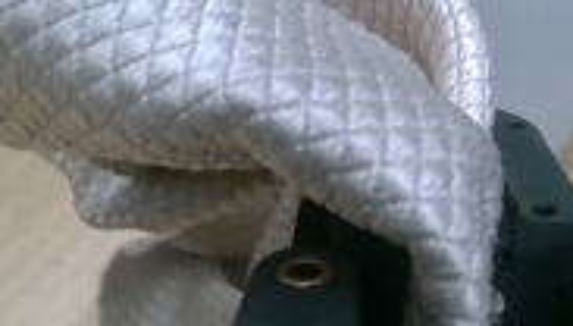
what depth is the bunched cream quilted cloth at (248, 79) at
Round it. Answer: About 6 cm.
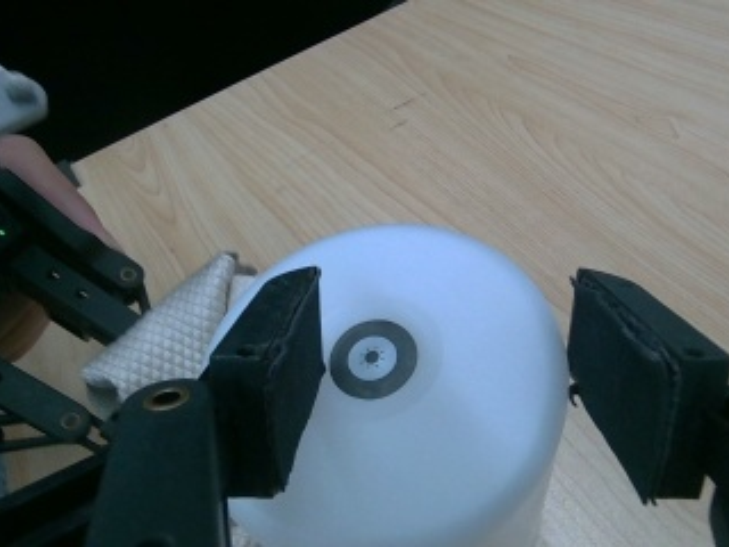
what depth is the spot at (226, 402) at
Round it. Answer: About 7 cm.
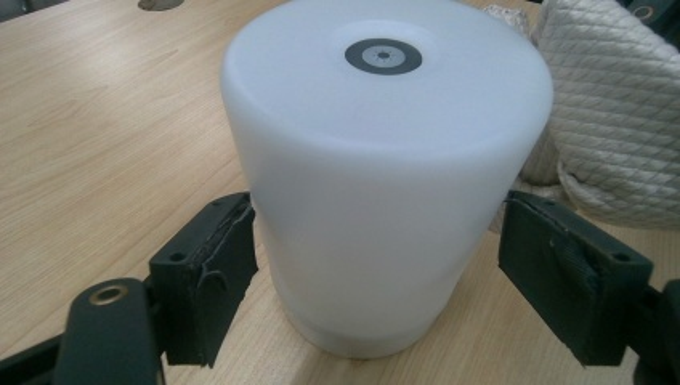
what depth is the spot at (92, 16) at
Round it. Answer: About 36 cm.
